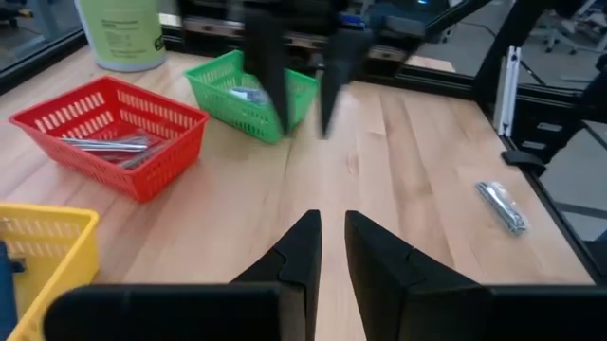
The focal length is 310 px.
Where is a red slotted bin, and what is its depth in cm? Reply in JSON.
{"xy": [108, 109], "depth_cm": 37.2}
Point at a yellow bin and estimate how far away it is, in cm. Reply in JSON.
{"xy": [47, 233], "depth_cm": 23.3}
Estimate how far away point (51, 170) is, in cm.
32.3
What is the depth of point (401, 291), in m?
0.058
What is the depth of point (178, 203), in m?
0.314
